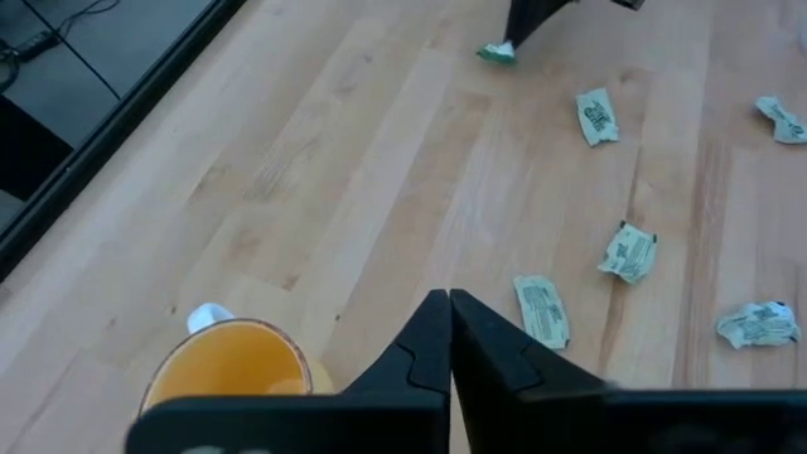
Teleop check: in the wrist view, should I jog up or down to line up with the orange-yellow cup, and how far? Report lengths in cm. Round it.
9 down
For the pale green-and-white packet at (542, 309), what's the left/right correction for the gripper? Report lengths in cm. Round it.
9 right
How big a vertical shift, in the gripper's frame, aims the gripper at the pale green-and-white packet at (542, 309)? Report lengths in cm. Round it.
10 down
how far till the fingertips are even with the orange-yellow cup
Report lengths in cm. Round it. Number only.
9
